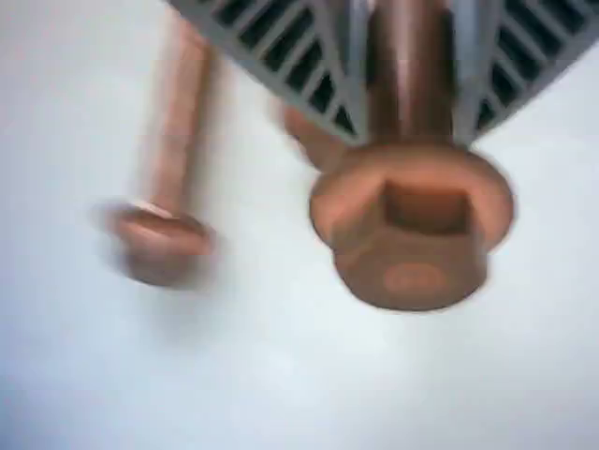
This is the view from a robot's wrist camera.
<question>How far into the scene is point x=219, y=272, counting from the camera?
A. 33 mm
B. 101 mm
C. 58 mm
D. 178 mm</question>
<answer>D. 178 mm</answer>
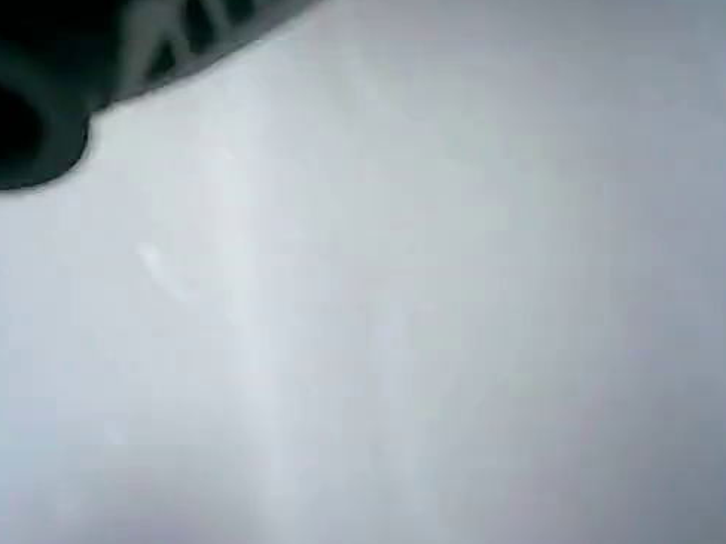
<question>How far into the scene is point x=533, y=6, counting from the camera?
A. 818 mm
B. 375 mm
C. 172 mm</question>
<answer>C. 172 mm</answer>
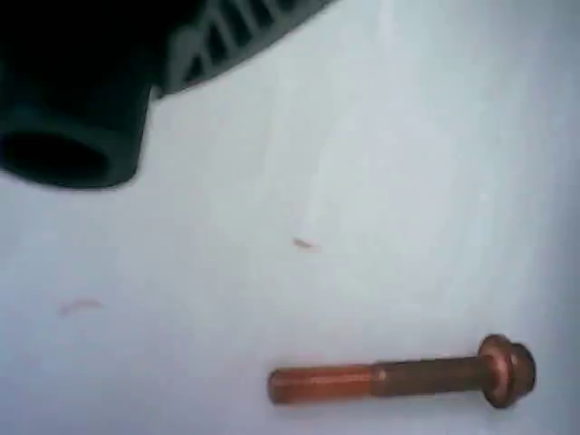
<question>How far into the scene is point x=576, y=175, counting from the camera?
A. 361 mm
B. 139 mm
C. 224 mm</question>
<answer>C. 224 mm</answer>
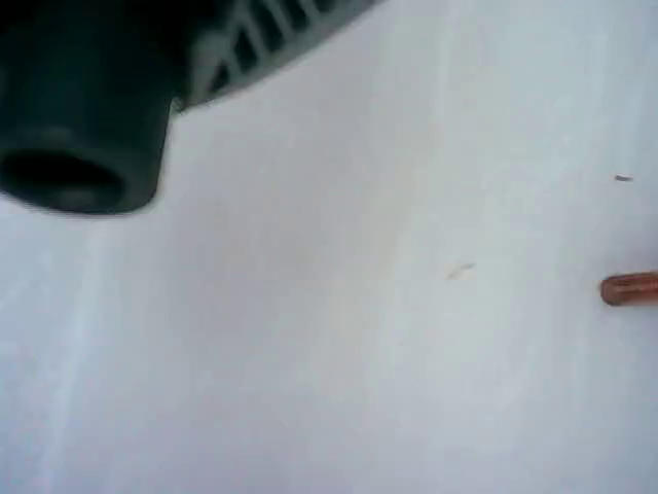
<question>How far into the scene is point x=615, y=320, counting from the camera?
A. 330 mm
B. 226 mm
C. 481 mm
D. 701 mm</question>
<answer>B. 226 mm</answer>
